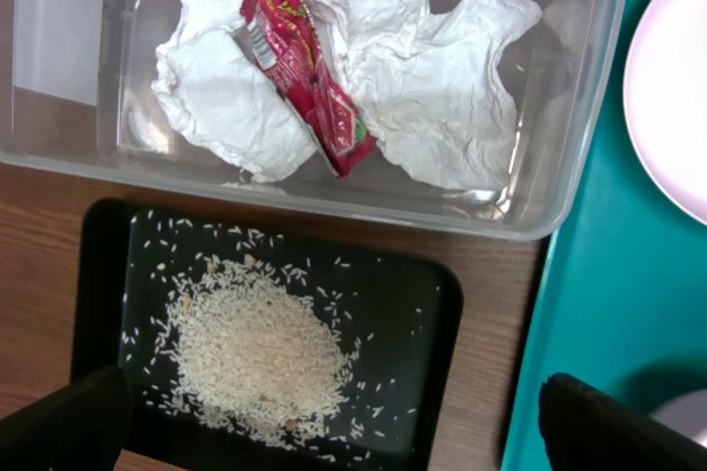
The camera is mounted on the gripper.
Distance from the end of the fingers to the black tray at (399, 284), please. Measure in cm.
approx. 21.2 cm

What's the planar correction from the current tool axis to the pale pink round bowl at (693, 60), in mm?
right by 207 mm and up by 57 mm

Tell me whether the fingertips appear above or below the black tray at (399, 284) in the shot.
below

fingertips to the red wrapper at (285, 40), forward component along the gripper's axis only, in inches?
approx. 8.9 in

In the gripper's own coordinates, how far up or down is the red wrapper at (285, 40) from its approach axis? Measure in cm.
up by 6.6 cm

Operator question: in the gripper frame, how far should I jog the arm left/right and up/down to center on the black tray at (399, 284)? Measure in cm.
right by 4.3 cm and down by 9.0 cm

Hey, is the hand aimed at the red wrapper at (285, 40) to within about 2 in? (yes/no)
no

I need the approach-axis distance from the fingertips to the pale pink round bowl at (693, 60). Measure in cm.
approx. 19.7 cm

